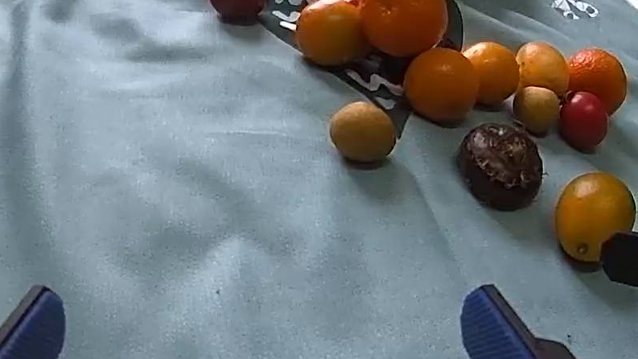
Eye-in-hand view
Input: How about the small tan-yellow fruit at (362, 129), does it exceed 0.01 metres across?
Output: yes
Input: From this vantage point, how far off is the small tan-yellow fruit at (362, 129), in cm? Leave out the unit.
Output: 20.6
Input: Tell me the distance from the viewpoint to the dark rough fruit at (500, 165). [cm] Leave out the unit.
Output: 19.6
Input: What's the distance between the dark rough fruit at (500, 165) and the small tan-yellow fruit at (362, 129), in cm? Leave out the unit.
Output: 6.3
